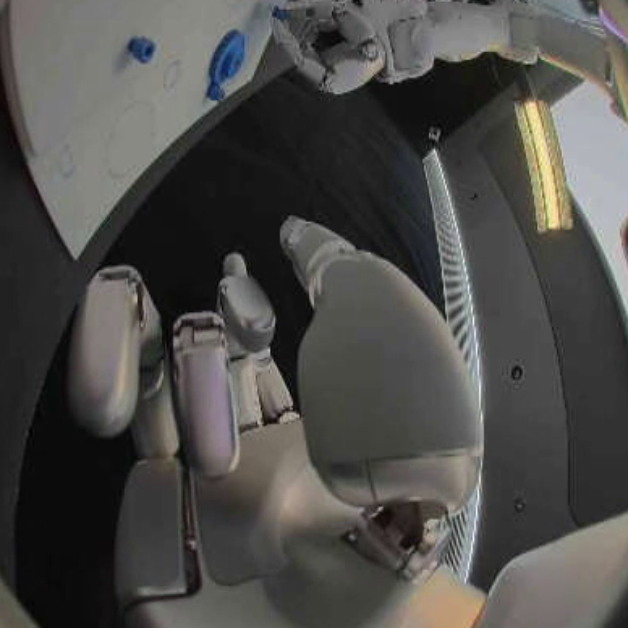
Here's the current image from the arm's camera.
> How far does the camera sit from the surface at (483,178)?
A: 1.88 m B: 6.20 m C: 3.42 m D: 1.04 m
A
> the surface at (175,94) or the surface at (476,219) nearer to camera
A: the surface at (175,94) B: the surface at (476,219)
A
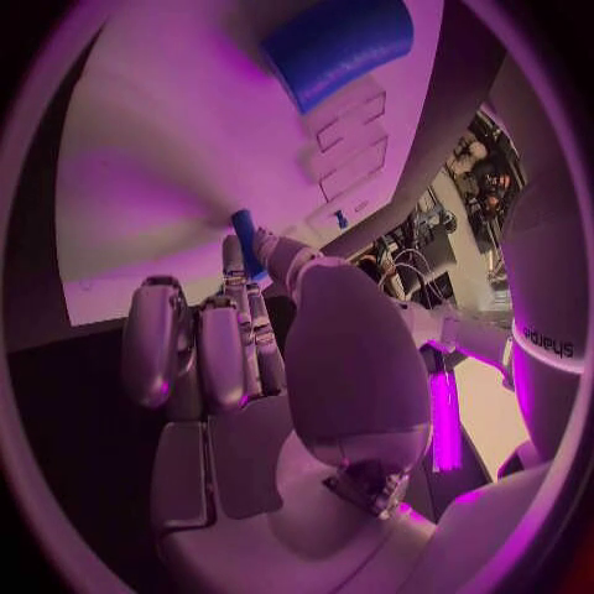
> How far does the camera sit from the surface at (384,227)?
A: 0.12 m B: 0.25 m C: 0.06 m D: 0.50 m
D
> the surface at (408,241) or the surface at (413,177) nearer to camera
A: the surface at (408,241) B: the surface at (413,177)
B
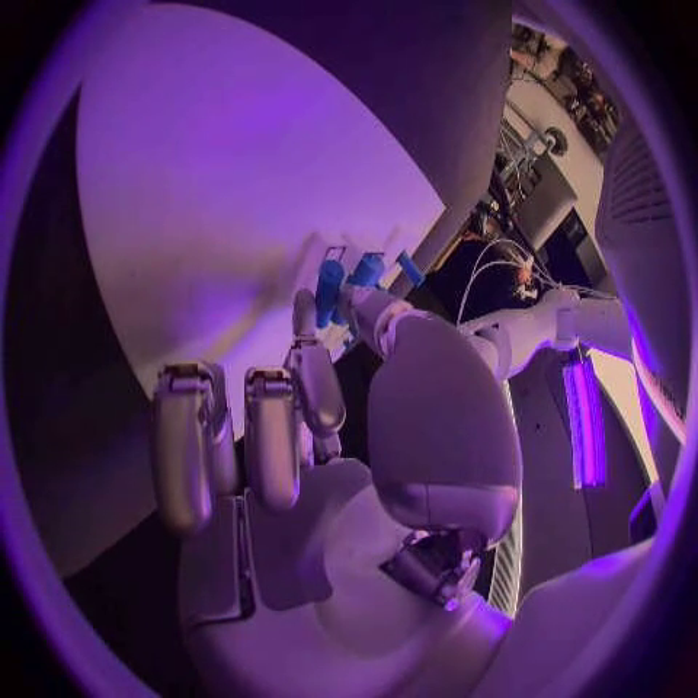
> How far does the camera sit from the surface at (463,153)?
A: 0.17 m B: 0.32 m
A
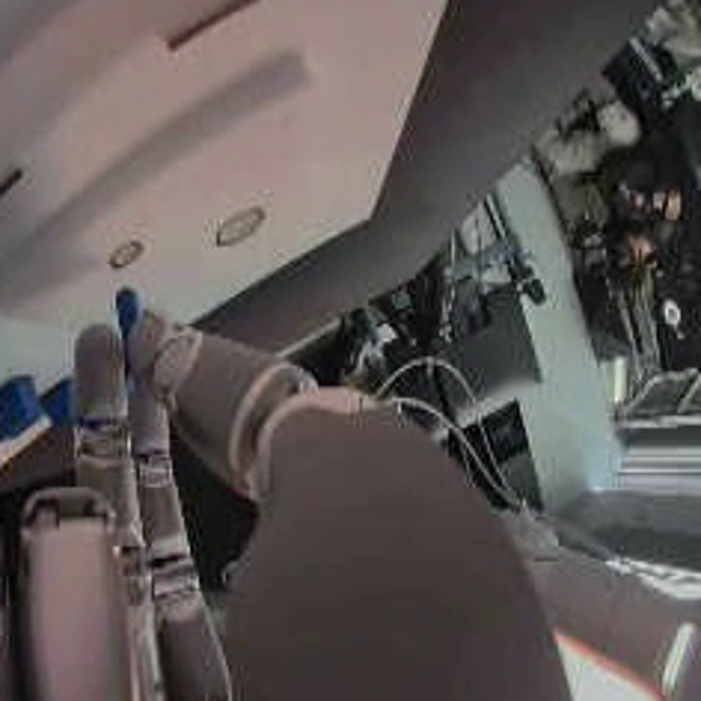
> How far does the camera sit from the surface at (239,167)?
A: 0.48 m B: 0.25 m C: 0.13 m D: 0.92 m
C
